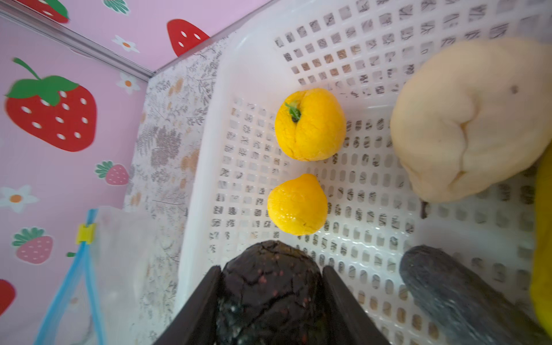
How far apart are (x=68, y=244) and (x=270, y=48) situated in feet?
2.519

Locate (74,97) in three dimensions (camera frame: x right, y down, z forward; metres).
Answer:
(-0.568, -0.190, 0.552)

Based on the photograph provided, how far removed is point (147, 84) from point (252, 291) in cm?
82.7

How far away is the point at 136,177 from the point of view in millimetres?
566

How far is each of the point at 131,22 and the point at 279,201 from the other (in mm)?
570

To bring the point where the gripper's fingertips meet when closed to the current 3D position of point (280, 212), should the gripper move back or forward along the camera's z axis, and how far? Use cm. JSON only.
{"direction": "forward", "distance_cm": 7.5}

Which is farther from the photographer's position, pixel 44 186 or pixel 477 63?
pixel 44 186

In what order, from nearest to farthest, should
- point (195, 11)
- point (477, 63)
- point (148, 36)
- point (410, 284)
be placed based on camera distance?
point (477, 63) → point (410, 284) → point (195, 11) → point (148, 36)

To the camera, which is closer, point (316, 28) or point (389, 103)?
point (316, 28)

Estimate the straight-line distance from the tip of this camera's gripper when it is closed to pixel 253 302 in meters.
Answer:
0.027

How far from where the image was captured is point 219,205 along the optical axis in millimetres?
170

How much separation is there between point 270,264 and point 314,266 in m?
0.020

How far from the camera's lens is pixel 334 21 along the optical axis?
0.130 m

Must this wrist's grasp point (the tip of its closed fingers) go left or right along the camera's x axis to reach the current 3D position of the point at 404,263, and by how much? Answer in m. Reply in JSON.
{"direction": "right", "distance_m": 0.093}

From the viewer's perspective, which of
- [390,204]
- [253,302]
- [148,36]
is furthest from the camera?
[148,36]

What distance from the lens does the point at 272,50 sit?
0.164 metres

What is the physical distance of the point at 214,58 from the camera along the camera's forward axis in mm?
395

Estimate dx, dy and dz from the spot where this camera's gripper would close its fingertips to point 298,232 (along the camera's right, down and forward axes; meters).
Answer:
(0.023, 0.003, 0.078)

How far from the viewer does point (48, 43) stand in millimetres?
510

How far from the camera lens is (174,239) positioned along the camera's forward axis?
38.2 cm

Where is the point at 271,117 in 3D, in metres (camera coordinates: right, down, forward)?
(-0.002, -0.050, 0.201)

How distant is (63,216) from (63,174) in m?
0.114

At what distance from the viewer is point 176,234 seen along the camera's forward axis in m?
0.381

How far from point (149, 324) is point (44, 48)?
2.275 feet

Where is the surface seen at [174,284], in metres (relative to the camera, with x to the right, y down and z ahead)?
(-0.181, 0.200, 0.356)

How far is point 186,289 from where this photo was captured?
157 mm

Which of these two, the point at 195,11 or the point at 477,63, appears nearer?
the point at 477,63
